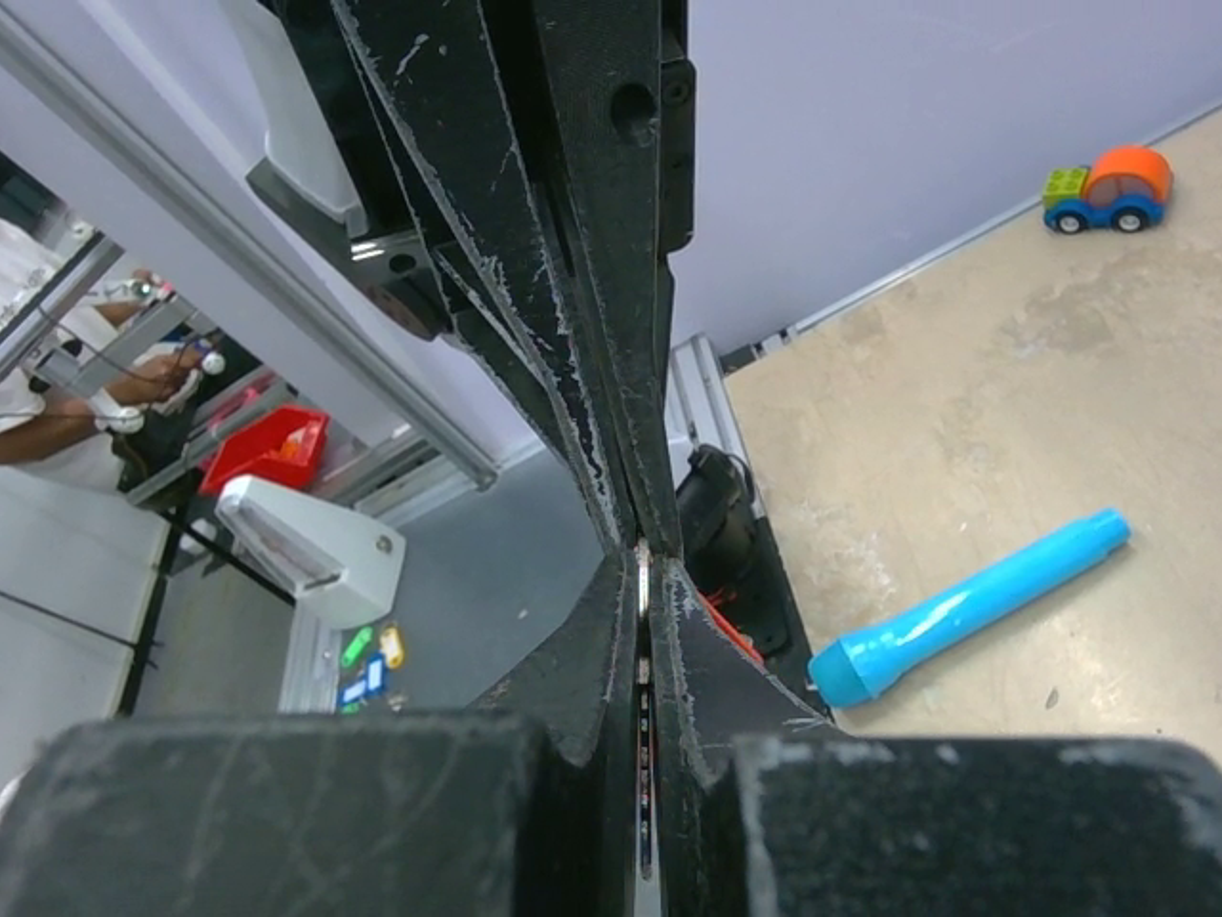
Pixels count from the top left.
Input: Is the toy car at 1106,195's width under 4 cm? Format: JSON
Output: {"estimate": false}
